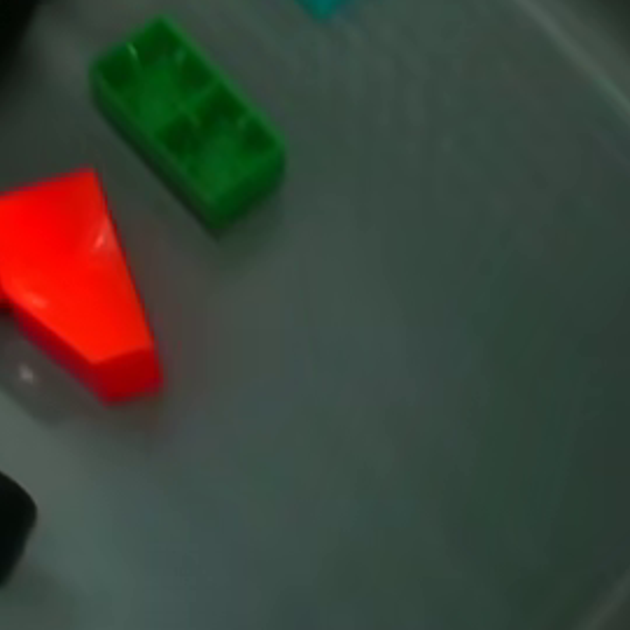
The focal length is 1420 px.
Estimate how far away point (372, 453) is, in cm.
21.9
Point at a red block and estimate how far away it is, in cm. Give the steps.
Position in the image: (47, 262)
Opposite edges: (21, 190), (89, 386)
Size in pixels = sqrt((89 - 21)**2 + (386 - 190)**2) = 207 px
Actual size ~ 3.2 cm
Distance = focal length * actual size / size in pixels = 1420 * 3.2 / 207 = 22.0 cm
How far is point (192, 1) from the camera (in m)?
0.242
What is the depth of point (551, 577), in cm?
21.3
